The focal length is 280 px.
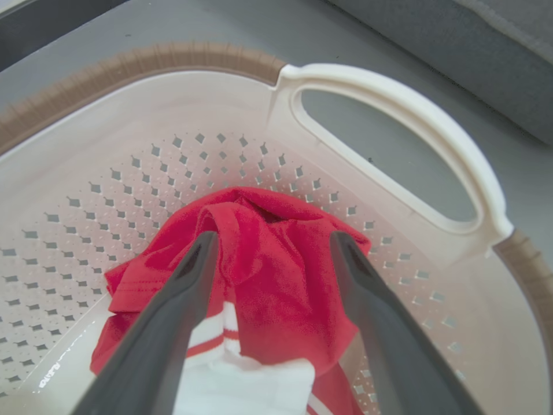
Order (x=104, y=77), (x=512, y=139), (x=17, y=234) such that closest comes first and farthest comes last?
(x=104, y=77) → (x=17, y=234) → (x=512, y=139)

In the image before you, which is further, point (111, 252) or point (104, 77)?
point (111, 252)

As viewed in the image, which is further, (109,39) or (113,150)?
(109,39)

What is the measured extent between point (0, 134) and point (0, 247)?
0.064 metres

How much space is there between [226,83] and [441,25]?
0.765 ft

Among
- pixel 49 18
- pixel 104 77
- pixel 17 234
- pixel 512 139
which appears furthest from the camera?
pixel 512 139

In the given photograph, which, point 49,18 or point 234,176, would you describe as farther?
point 49,18

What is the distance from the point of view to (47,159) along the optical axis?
125 millimetres

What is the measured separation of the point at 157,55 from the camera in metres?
0.115

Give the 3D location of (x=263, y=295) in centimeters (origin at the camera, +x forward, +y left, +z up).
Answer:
(13.5, 0.6, -4.2)

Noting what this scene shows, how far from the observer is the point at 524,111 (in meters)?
0.261

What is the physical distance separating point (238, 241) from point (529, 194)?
38.6 centimetres

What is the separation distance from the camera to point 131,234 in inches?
7.86

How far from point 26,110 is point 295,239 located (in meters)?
0.124

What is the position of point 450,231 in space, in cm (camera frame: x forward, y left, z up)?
(11.0, -6.9, -1.0)

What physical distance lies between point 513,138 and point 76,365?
20.51 inches

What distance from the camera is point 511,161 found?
1.126ft

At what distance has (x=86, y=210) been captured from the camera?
0.162 metres

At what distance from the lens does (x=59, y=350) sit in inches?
8.08

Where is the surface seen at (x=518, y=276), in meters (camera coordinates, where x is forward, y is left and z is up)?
(0.095, -0.084, -0.024)

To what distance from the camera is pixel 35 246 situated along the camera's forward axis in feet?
0.498

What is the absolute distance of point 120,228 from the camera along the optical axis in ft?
0.623

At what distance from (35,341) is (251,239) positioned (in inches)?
7.12
